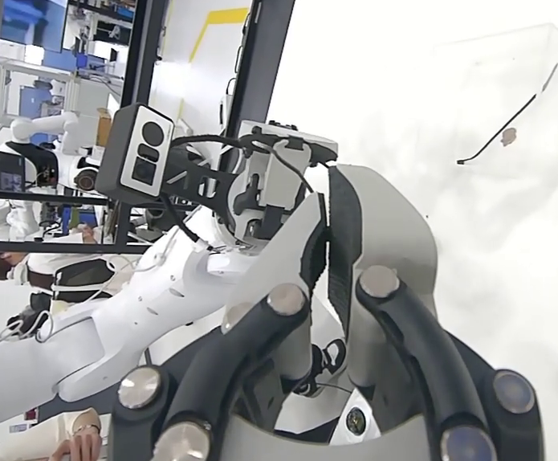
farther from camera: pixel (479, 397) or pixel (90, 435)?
Pixel (90, 435)
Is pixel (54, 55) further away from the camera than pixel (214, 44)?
Yes
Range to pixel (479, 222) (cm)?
28.3 cm
